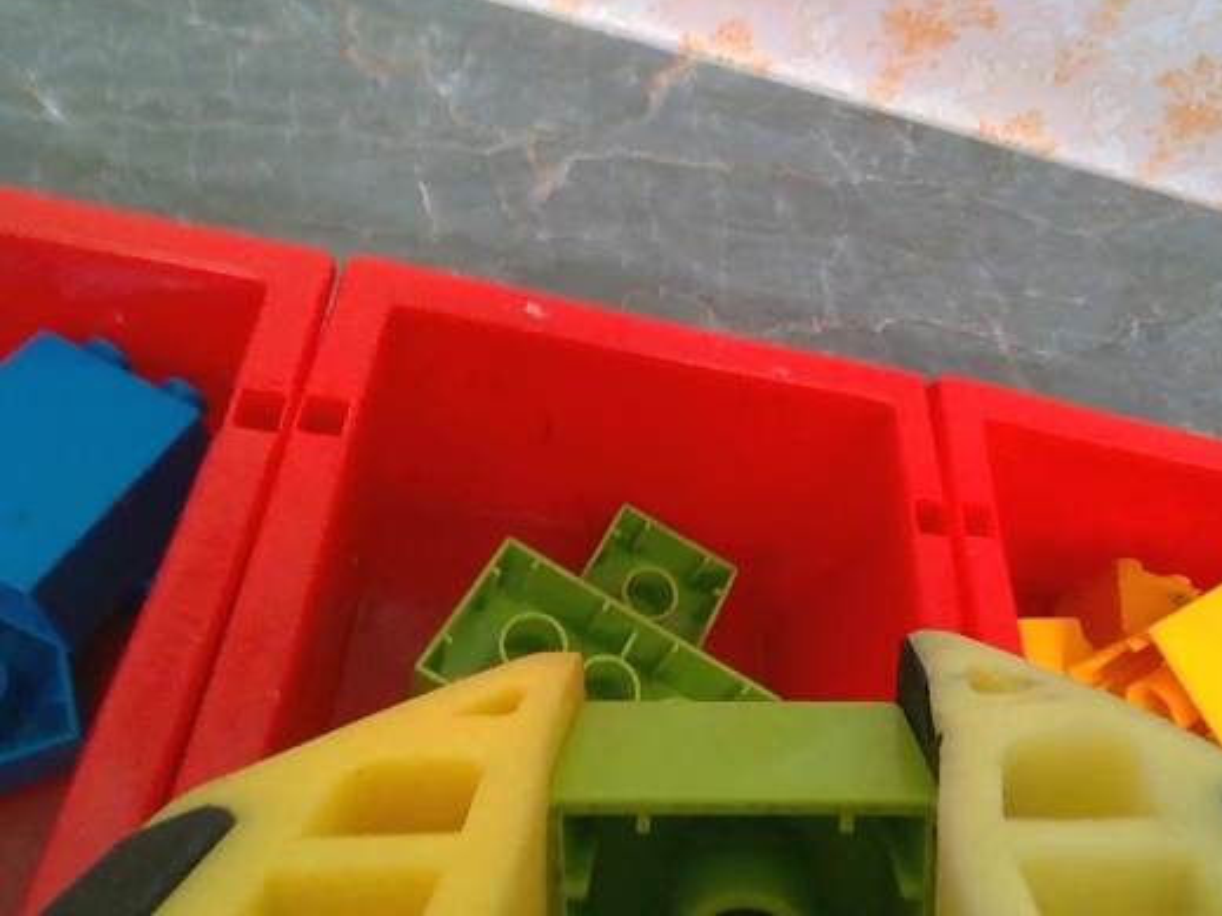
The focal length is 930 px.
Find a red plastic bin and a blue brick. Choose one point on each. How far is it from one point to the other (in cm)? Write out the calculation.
Red plastic bin: at (217, 309), depth ≈ 16.3 cm
Blue brick: at (102, 446), depth ≈ 15.5 cm
Offset in the image plane ≈ 2.8 cm
Depth offset = 16.3 − 15.5 = 0.8 cm
Straight-line distance = √(offset in the image plane² + depth offset²) = √(2.8² + 0.8²) = 2.9 cm
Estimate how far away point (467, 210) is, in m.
0.283
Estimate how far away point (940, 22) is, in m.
0.384
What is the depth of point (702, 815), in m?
0.078
